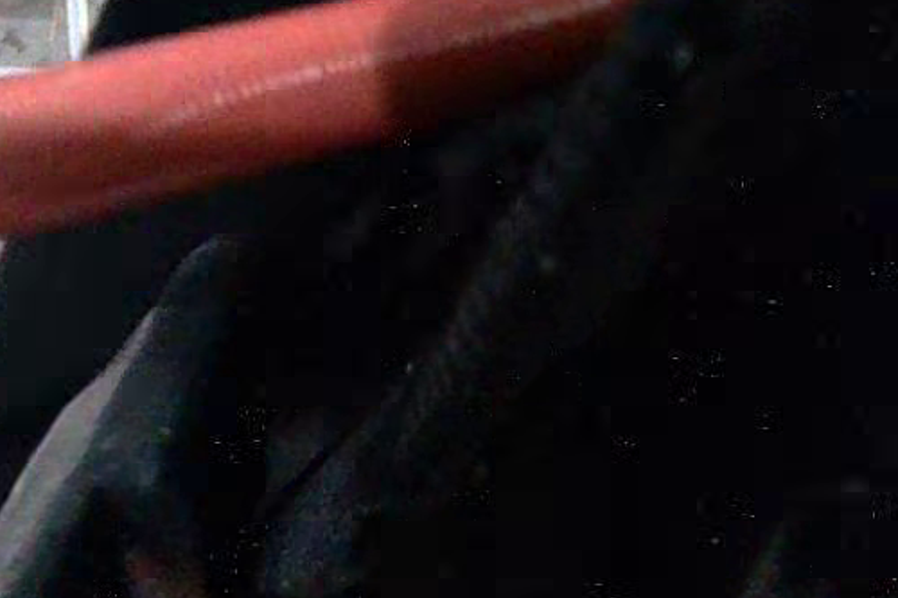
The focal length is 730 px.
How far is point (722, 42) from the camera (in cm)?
7.2
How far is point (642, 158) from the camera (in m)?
0.075
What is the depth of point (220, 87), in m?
0.062
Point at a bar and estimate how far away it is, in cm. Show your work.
Position in the image: (255, 101)
Opposite edges: (223, 26), (258, 173)
Apparent size = √((258 − 223)² + (173 − 26)²) = 151 px
True size ≈ 1.4 cm
Depth = focal length × true size / apparent size = 730 × 1.4 / 151 = 6.8 cm
